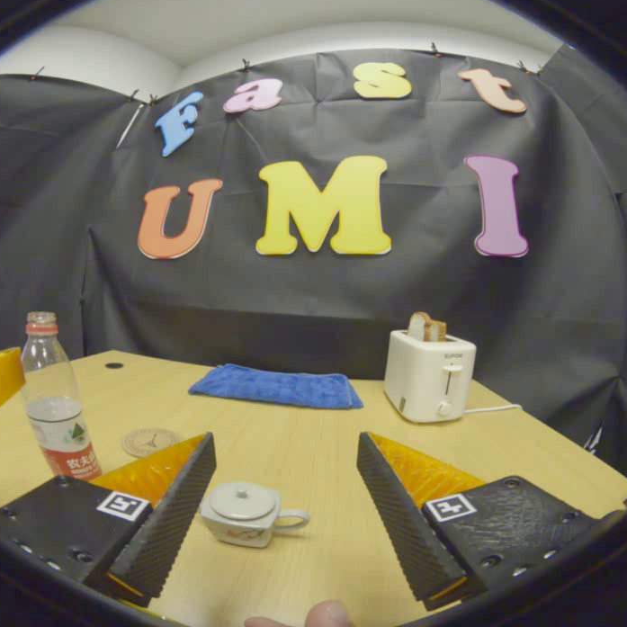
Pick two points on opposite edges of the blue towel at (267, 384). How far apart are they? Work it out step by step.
True size: about 35.0 cm
Opposite edges: (202, 379), (356, 393)
Size in the image = sqrt((356 - 202)^2 + (393 - 379)^2) = 155 px
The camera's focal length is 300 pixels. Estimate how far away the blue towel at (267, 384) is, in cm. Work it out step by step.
Distance = focal length * true size / size in the image = 300 * 35.0 / 155 = 67.7 cm
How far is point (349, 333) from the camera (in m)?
0.749
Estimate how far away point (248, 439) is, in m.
0.426
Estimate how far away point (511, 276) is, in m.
0.579
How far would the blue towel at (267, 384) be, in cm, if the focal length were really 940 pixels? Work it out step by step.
Distance = focal length * true size / size in the image = 940 * 35.0 / 155 = 212.3 cm
